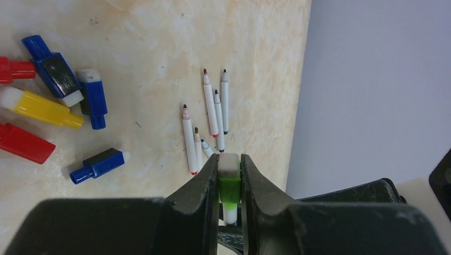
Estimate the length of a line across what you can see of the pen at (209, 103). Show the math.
True size ≈ 8.7 cm
Opposite edges: (204, 68), (215, 137)
Size in the image = sqrt((215 - 204)^2 + (137 - 68)^2) = 70 px
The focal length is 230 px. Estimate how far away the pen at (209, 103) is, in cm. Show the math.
Depth = focal length * true size / size in the image = 230 * 8.7 / 70 = 28.6 cm
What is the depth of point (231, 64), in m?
0.307
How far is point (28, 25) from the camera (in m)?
0.123
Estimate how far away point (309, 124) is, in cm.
69.2
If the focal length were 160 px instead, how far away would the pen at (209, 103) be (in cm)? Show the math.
Depth = focal length * true size / size in the image = 160 * 8.7 / 70 = 19.9 cm
